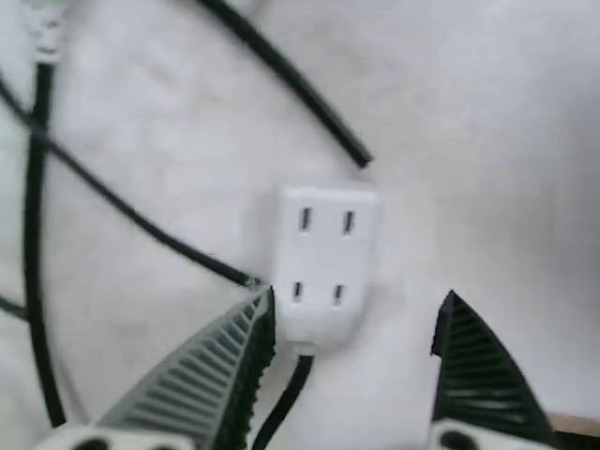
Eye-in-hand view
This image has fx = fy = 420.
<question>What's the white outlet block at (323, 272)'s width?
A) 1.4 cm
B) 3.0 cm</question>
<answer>B)</answer>
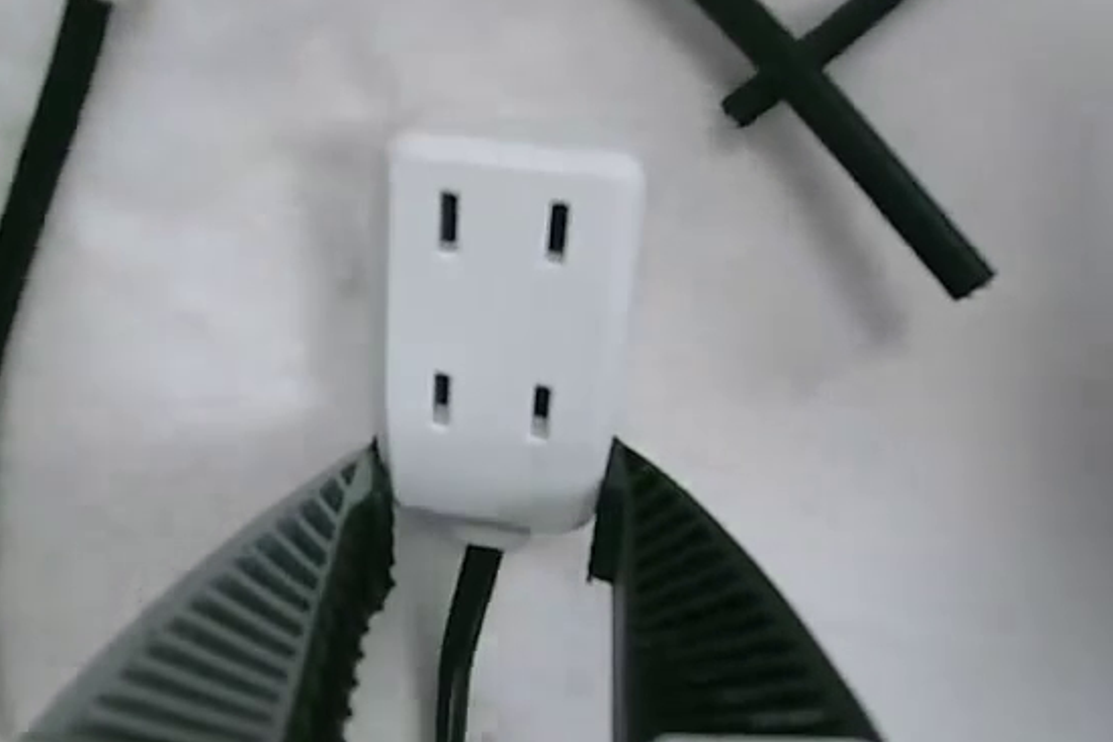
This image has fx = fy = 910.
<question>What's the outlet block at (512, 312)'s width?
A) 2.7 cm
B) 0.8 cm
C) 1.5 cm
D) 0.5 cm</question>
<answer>A)</answer>
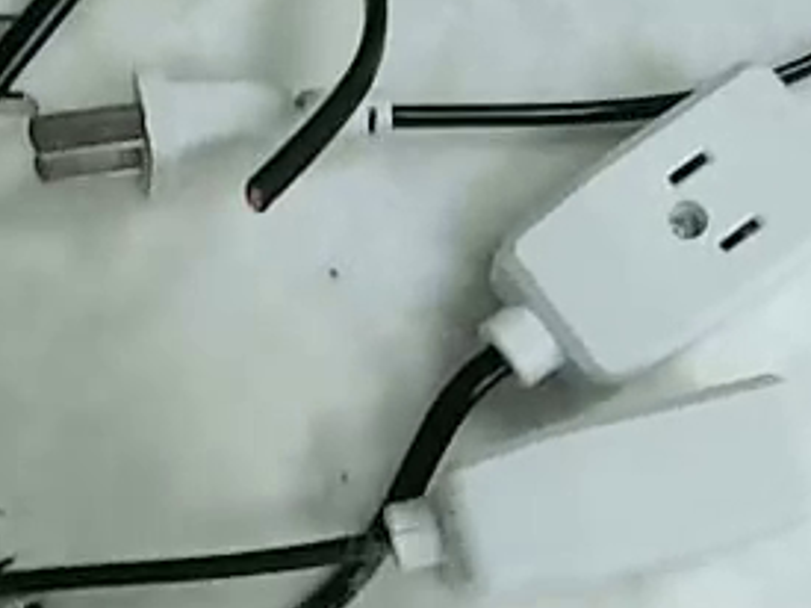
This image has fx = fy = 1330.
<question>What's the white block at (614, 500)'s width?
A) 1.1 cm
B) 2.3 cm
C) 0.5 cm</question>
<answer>B)</answer>
